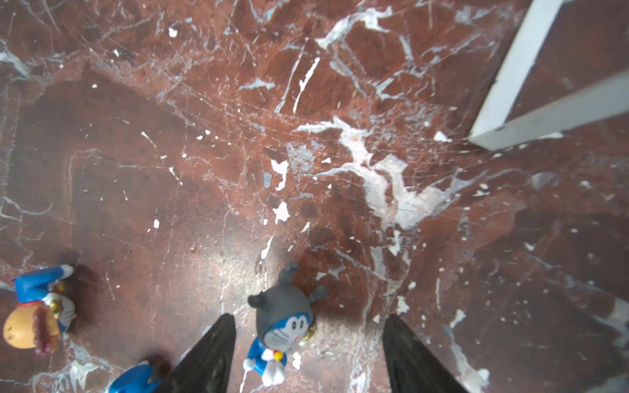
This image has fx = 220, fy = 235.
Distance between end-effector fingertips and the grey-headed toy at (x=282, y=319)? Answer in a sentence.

I estimate 1.0 cm.

